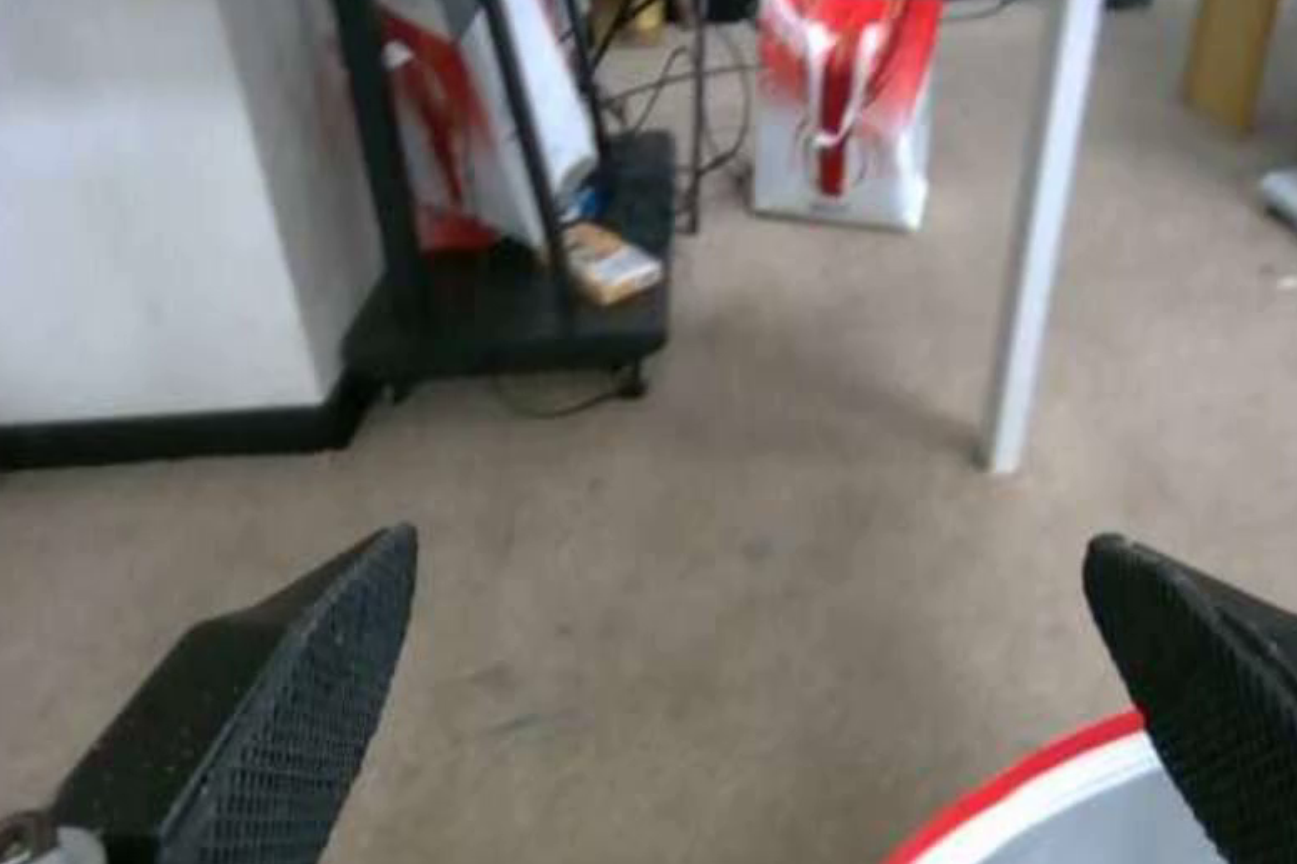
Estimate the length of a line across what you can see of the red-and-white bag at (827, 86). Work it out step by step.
Real span ~ 26.7 cm
Edge pixels: (760, 80), (929, 96)
Span in the image = sqrt((929 - 760)**2 + (96 - 80)**2) = 170 px
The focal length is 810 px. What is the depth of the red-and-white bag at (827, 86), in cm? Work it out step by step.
Depth = focal length * real span / span in the image = 810 * 26.7 / 170 = 127.2 cm
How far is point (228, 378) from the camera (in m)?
0.943
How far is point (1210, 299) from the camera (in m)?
1.136
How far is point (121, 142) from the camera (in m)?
0.817
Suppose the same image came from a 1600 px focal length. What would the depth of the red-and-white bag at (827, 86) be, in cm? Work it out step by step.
Depth = focal length * real span / span in the image = 1600 * 26.7 / 170 = 251.3 cm
